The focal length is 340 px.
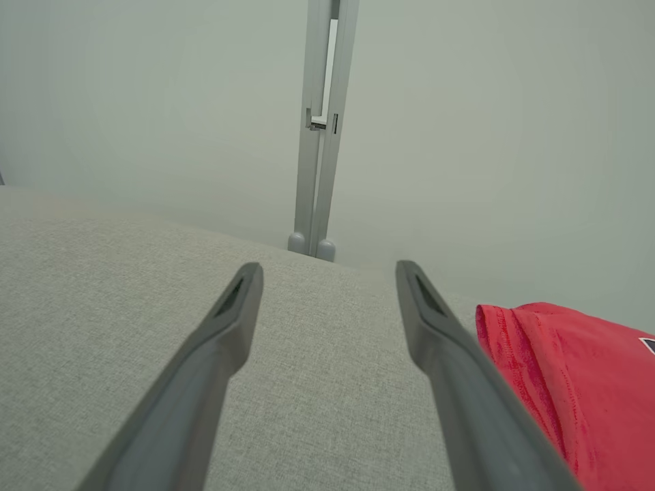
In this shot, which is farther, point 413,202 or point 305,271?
point 413,202

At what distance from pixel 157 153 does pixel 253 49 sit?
1.091ft

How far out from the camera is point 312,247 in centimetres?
76.3

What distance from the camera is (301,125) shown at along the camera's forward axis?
0.638 m

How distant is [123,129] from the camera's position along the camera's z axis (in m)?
0.751

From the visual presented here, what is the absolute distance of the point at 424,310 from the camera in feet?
0.286

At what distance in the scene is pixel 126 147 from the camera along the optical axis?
772mm

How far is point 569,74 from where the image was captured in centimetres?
49.1

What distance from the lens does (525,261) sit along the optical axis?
638 millimetres

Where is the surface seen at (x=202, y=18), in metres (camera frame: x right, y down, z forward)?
(-0.228, -0.415, 0.594)

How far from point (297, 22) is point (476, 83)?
0.311 meters

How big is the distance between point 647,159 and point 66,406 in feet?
2.523

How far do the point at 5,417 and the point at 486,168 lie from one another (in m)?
0.661

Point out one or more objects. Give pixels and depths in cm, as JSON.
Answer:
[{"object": "garment", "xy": [596, 395], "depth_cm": 23.2}]

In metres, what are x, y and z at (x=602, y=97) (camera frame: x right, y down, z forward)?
(0.405, -0.218, 0.493)

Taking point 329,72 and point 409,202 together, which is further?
point 409,202

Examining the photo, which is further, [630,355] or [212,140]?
[212,140]

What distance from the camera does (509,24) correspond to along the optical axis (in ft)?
1.588
